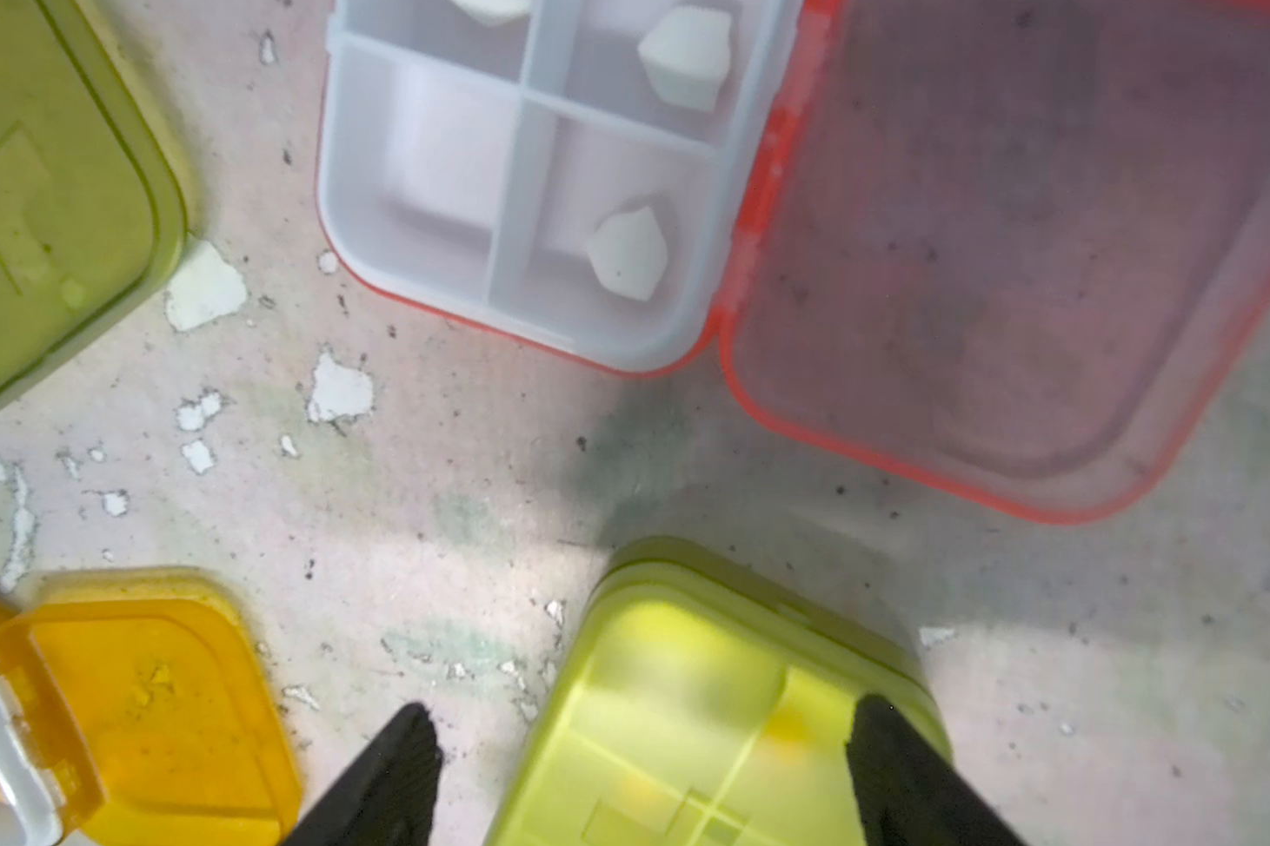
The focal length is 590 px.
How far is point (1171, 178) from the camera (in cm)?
8.8
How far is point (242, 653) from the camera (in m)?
0.143
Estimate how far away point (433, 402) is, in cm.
12.0
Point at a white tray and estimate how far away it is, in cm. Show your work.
Pixel: (520, 177)
Opposite edges: (330, 70), (764, 120)
Apparent span = √((764 − 330)² + (120 − 70)²) = 437 px
Physical span ≈ 6.5 cm
Depth = focal length × physical span ÷ apparent span = 590 × 6.5 ÷ 437 = 8.8 cm
